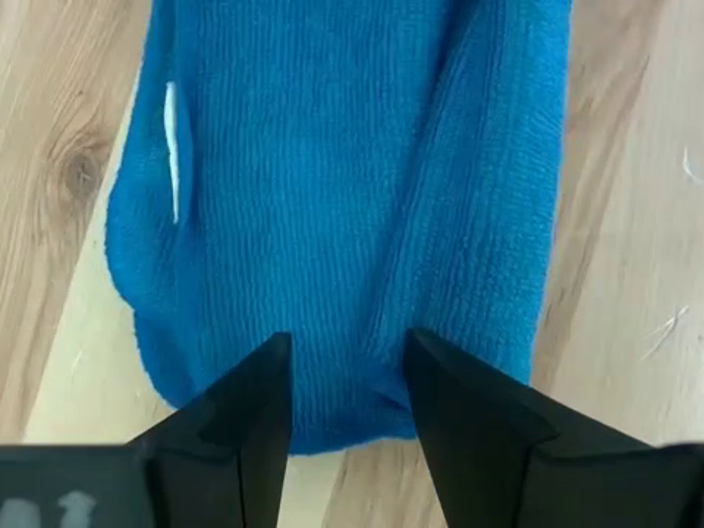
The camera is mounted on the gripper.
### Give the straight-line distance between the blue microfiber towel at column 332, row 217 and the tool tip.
0.033 m

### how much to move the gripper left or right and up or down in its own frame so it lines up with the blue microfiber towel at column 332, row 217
left: 0.003 m, up: 0.027 m

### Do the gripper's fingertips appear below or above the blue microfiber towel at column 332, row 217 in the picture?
below

